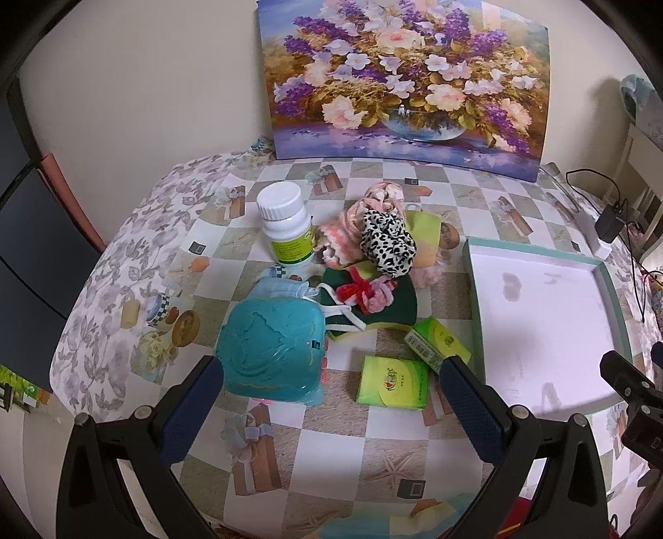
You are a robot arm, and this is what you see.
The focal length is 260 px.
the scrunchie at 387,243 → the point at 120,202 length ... 114.7 centimeters
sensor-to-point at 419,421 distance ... 21.1 centimeters
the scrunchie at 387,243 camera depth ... 23.2 centimeters
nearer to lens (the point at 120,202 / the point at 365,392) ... the point at 365,392
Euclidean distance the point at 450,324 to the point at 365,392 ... 12.6 centimeters
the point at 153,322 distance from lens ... 29.0 centimeters
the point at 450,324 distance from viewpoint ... 26.3 centimeters
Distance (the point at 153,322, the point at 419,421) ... 35.3 centimeters
